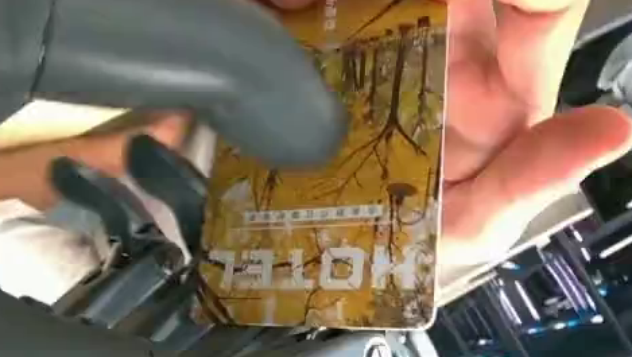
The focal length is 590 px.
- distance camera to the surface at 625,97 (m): 2.2
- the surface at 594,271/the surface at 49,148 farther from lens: surface at 594,271
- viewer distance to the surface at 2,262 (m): 0.6
